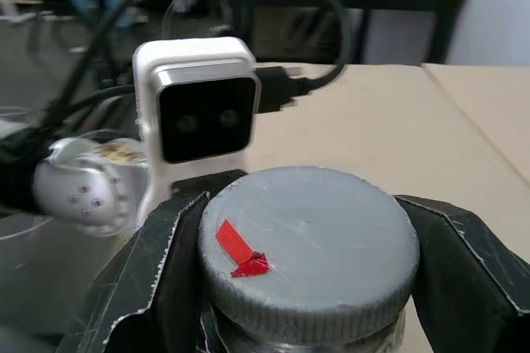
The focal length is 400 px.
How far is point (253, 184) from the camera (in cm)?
9.7
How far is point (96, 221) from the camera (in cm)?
24.9
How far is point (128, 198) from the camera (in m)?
0.247
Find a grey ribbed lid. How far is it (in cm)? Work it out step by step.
Pixel: (337, 239)
Opposite edges: (201, 255), (418, 255)
Span in the image = 418 - 201 = 217 px
Actual span ≈ 4.4 cm
Distance = focal length × actual span / span in the image = 400 × 4.4 / 217 = 8.1 cm
